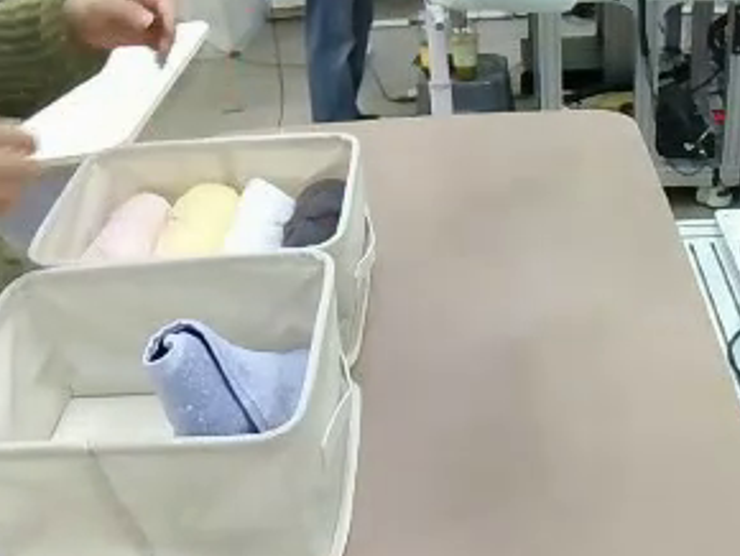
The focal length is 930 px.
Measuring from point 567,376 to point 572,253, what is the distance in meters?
0.20

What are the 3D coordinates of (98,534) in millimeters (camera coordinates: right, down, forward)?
(-191, 174, 607)

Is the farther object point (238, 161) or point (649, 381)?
point (238, 161)

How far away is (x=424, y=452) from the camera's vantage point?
2.364 ft

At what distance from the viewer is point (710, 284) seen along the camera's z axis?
43.80 inches

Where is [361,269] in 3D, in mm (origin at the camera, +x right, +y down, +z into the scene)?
(-9, -8, 841)

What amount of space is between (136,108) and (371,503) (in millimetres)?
982

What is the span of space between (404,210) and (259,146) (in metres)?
0.20

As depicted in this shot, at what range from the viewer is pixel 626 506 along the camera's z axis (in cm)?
64.6

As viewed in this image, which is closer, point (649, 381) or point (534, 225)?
point (649, 381)

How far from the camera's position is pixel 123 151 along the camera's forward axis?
93.2 cm

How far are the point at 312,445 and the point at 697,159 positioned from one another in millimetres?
2601

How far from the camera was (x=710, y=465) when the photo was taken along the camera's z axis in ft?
2.20

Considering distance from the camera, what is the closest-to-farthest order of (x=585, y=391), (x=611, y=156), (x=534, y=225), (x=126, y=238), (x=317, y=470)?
1. (x=317, y=470)
2. (x=585, y=391)
3. (x=126, y=238)
4. (x=534, y=225)
5. (x=611, y=156)

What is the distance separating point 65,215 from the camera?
0.86 m

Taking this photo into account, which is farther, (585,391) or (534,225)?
(534,225)

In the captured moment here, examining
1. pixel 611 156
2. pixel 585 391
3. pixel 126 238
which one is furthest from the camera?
pixel 611 156

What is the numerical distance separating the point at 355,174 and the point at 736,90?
209.4cm

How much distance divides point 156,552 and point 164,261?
238mm

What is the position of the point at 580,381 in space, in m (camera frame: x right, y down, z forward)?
(0.178, 0.087, 0.769)

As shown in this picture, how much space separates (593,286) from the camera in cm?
87.9

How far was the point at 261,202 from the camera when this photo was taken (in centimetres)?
92.1

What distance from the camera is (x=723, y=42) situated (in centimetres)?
271.1
